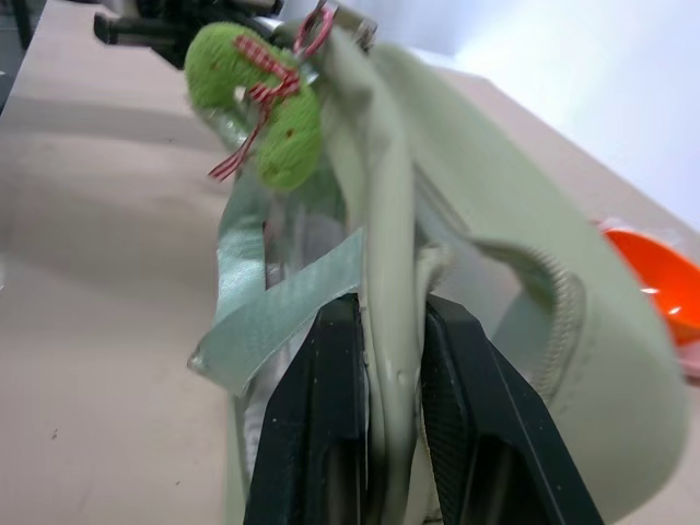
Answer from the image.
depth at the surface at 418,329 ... 0.078 metres
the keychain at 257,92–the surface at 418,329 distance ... 0.117 metres
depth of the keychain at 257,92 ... 0.156 metres
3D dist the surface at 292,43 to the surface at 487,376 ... 0.146 metres
